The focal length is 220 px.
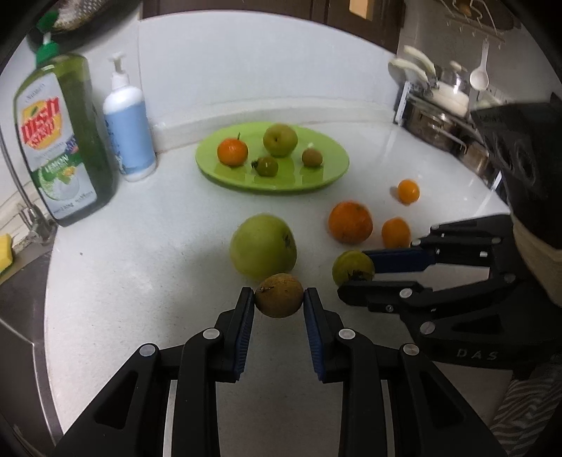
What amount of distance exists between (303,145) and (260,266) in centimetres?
26.7

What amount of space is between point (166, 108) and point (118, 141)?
0.12 meters

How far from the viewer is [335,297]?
0.16 metres

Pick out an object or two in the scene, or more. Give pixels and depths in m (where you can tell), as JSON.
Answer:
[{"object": "blue pump bottle", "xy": [129, 134], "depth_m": 0.200}, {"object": "dish rack", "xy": [439, 116], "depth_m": 0.425}, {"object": "big green apple", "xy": [263, 246], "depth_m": 0.137}, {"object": "small brown fruit", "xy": [278, 295], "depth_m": 0.111}, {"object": "green dish soap bottle", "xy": [60, 141]}]

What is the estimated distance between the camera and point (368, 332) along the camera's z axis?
14.2 cm

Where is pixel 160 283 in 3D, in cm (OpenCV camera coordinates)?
(-9.7, 3.7, 15.7)

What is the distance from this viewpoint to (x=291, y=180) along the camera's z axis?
0.24 meters

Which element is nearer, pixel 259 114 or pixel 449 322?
pixel 449 322

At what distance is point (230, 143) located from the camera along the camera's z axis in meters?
0.25

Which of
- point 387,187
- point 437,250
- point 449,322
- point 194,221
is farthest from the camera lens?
point 387,187

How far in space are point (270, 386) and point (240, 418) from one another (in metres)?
0.03

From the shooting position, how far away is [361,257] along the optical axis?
0.448 feet

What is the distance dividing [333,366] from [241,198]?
20.2 centimetres

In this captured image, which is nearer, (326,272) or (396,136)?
(326,272)

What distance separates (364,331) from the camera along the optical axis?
5.60 inches

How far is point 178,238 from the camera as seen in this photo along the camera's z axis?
191 mm

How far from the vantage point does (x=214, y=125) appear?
0.34 m

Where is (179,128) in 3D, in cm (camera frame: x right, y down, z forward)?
(-16.8, -18.7, 30.4)
